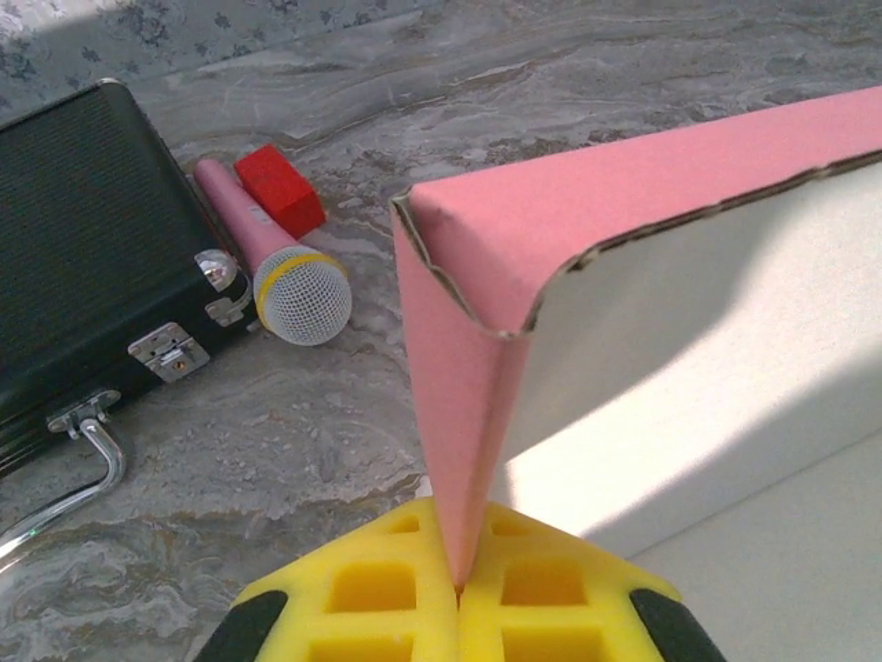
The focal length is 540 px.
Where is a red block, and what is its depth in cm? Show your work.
Location: (280, 191)
Edges: (248, 154), (318, 228)
Size in the image = sqrt((318 - 248)^2 + (228 - 154)^2) = 102 px
Real size: about 6.8 cm
Depth = focal length * real size / size in the image = 540 * 6.8 / 102 = 36.0 cm
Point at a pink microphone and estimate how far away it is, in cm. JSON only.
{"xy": [269, 264], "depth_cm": 28.5}
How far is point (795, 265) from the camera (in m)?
0.107
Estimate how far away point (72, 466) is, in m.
0.290
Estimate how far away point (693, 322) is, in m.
0.106
